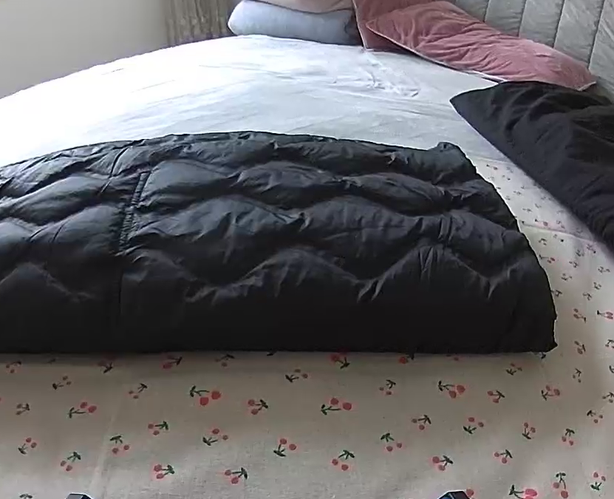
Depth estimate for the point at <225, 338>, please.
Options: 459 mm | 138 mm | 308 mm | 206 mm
308 mm
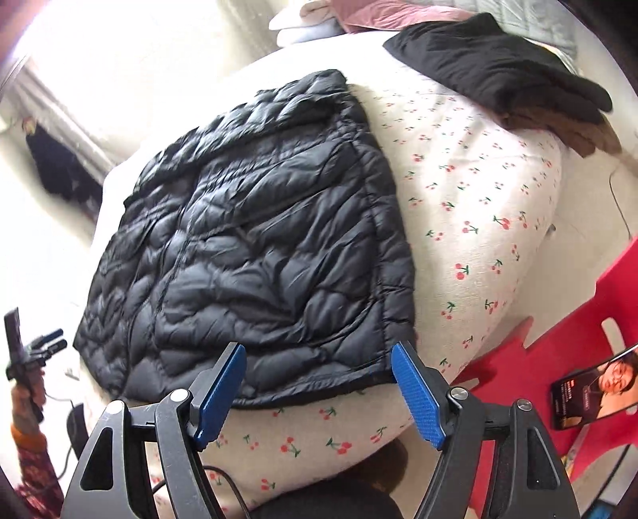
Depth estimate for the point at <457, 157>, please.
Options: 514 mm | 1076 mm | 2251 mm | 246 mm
246 mm
